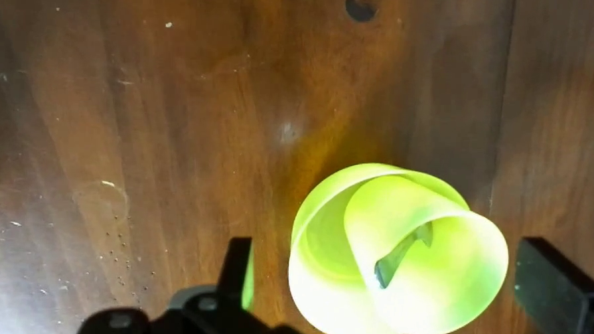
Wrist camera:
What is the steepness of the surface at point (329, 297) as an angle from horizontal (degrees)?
64 degrees

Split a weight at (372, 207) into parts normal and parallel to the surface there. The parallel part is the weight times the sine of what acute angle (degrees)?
86 degrees

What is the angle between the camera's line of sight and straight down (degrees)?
24 degrees

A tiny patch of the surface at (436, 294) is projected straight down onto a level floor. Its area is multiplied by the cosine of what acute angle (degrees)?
62 degrees

